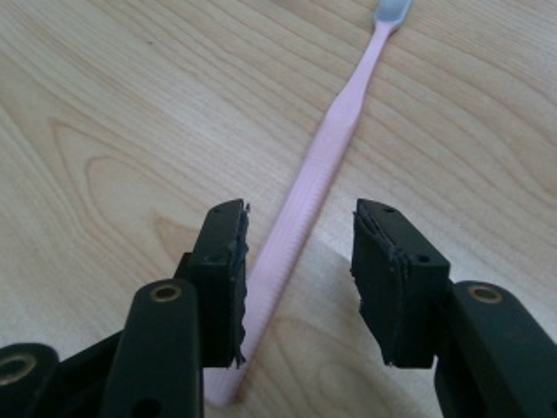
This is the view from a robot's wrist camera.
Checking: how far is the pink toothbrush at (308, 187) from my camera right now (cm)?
That's 14.1 centimeters.
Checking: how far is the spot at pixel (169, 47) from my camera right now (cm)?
That's 17.3 centimeters.
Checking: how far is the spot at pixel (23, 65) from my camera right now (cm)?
That's 17.8 centimeters.
